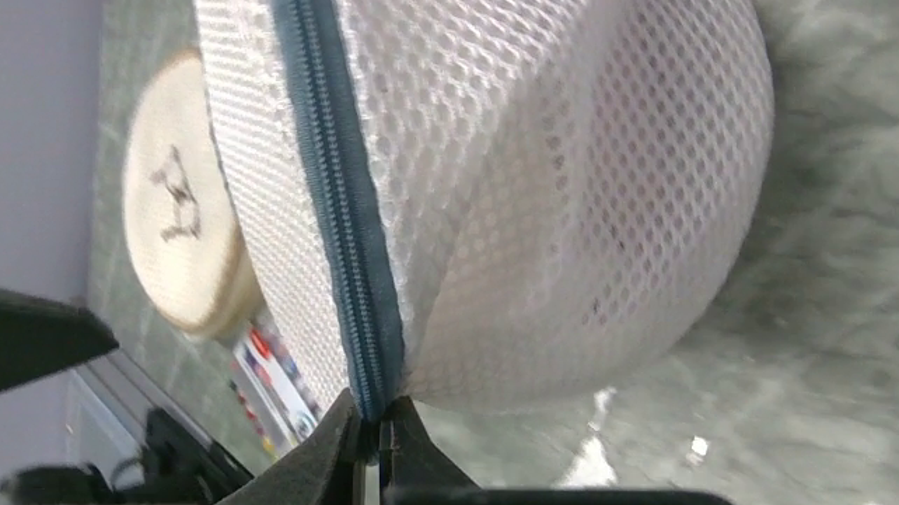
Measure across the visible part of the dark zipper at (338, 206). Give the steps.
Real size ≈ 1.0 cm
Endpoints: (317, 211), (376, 198)
Size in pixels = √((376 − 317)² + (211 − 198)²) = 60 px
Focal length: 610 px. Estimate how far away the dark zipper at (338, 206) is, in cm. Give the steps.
Depth = focal length × real size ÷ size in pixels = 610 × 1.0 ÷ 60 = 10.2 cm
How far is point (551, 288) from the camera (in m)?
0.127
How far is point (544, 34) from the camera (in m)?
0.110
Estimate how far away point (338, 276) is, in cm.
10.6
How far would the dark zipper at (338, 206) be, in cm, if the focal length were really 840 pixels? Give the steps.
Depth = focal length × real size ÷ size in pixels = 840 × 1.0 ÷ 60 = 14.0 cm
